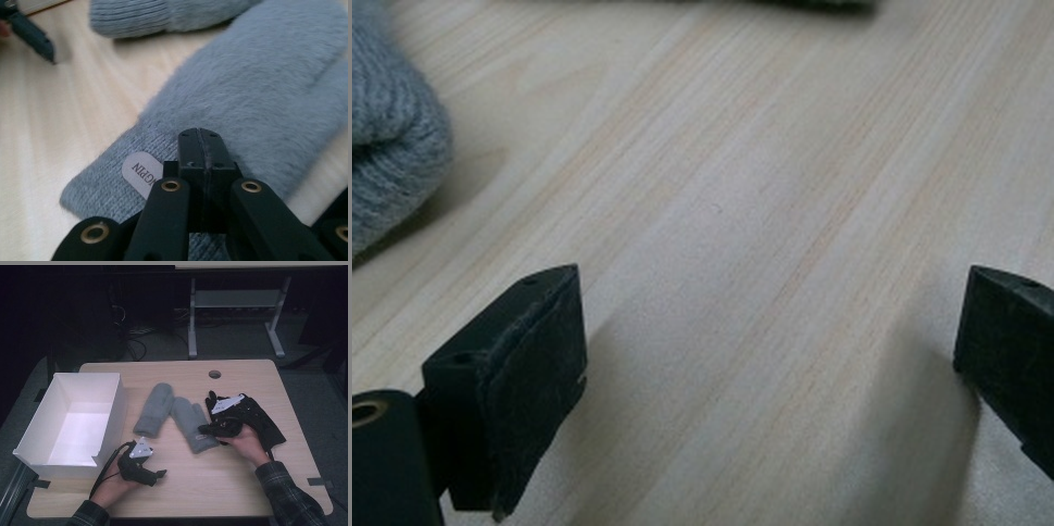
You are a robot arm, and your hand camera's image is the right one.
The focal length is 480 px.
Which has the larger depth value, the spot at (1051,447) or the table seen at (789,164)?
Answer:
table seen at (789,164)
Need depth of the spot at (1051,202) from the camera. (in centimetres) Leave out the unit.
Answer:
12.1
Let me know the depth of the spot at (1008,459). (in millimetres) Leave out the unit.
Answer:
94
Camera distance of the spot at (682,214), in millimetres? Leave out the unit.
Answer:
124
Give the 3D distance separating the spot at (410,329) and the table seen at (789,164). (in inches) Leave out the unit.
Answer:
4.0
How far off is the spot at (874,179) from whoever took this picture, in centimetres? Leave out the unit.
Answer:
12.7
